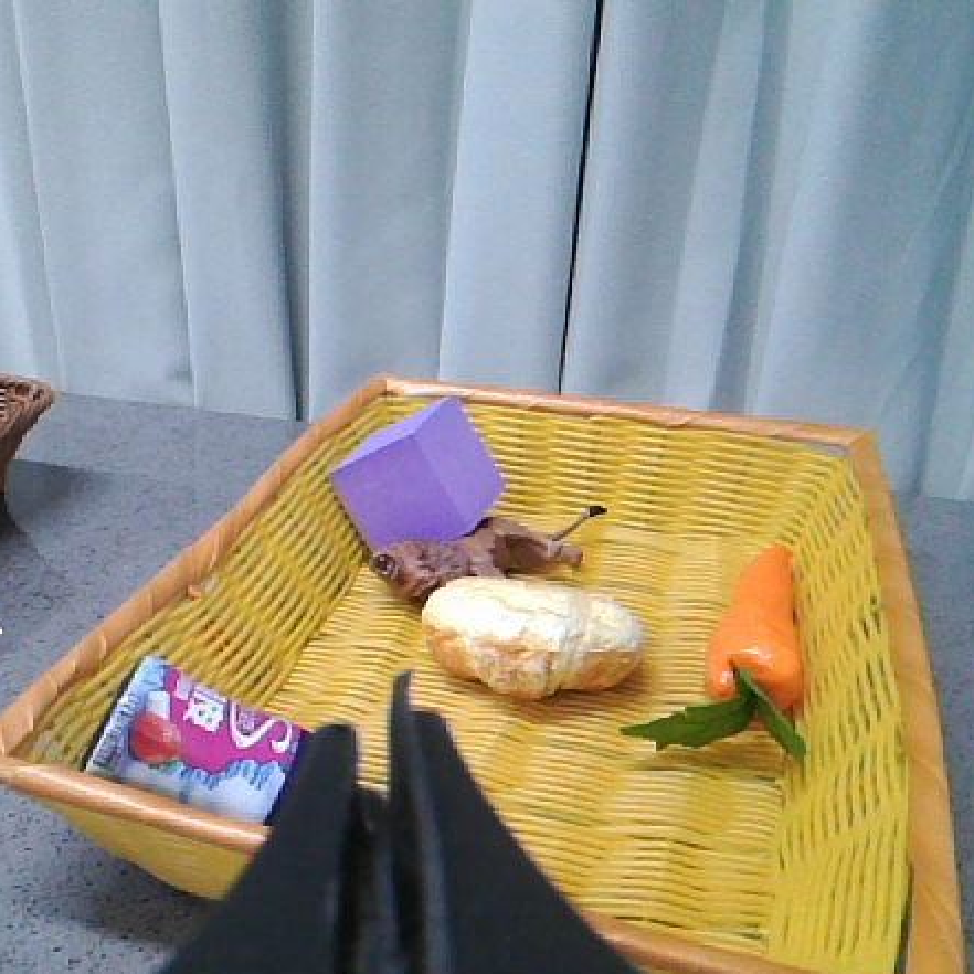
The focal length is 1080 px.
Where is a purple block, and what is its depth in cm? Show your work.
Position in the image: (425, 475)
Edge pixels: (352, 516), (486, 449)
Apparent span = √((486 - 352)² + (516 - 449)²) = 150 px
True span ≈ 8.1 cm
Depth = focal length · true span / apparent span = 1080 · 8.1 / 150 = 58.3 cm
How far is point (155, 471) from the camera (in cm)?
73.2
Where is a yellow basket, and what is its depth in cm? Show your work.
Position in the image: (758, 877)
Edge pixels: (87, 638), (939, 736)
Apparent span = √((939 - 87)² + (736 - 638)²) = 858 px
True span ≈ 29.9 cm
Depth = focal length · true span / apparent span = 1080 · 29.9 / 858 = 37.6 cm
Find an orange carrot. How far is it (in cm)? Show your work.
Position in the image: (758, 639)
Edge pixels: (716, 627), (796, 627)
Apparent span = 796 - 716 = 80 px
True span ≈ 3.3 cm
Depth = focal length · true span / apparent span = 1080 · 3.3 / 80 = 44.5 cm
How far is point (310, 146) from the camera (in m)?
0.742
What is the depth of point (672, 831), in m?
0.406
